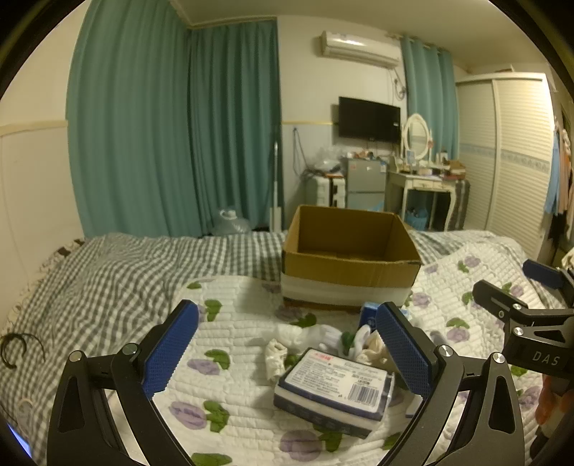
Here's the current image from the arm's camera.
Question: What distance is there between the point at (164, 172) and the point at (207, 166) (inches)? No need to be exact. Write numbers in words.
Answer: twenty-seven inches

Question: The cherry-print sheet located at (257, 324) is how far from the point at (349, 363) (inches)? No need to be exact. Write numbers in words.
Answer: cherry-print sheet not visible

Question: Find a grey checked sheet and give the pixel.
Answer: (118, 269)

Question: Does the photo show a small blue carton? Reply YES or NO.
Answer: YES

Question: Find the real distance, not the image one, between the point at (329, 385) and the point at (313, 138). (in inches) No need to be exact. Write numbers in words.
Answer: eighty-three inches

